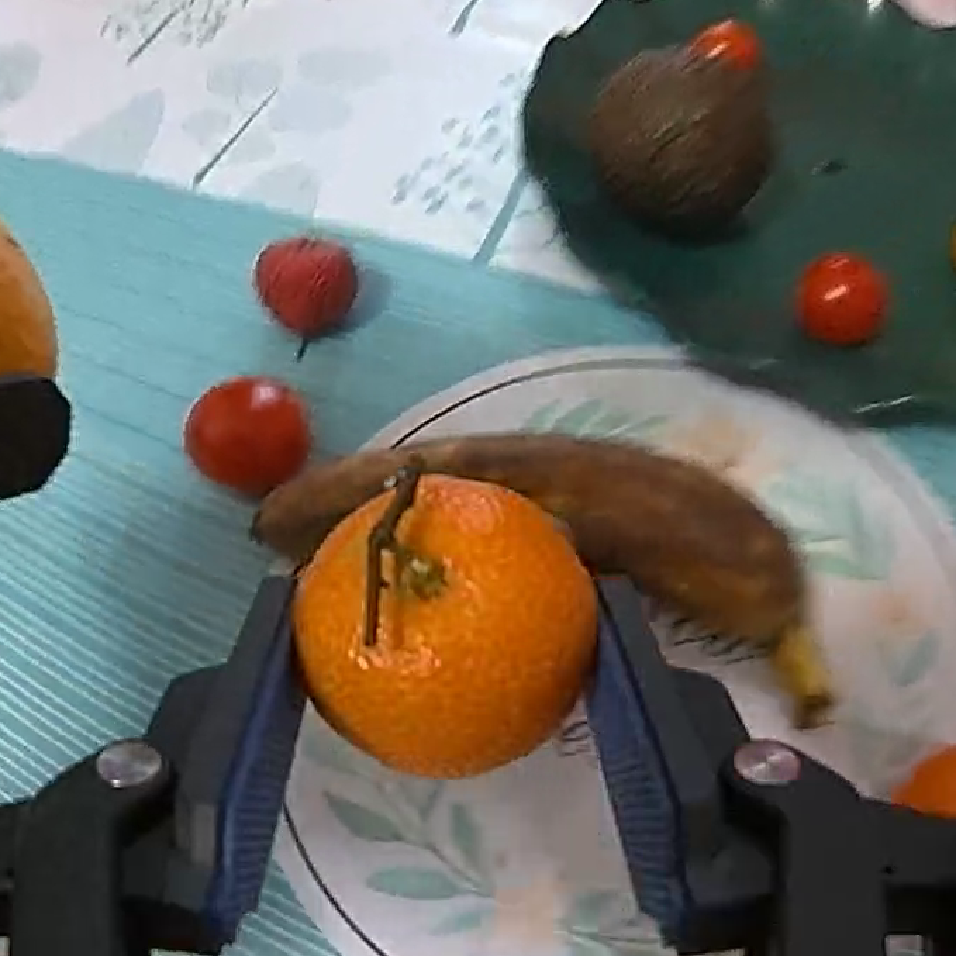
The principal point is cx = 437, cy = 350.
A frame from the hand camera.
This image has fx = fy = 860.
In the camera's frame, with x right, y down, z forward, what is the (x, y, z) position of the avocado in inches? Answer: (2.9, -2.6, 9.9)
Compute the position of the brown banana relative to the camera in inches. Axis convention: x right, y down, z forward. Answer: (1.3, 1.2, 8.1)
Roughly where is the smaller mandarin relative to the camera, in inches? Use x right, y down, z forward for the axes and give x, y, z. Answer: (0.0, 1.2, 3.9)
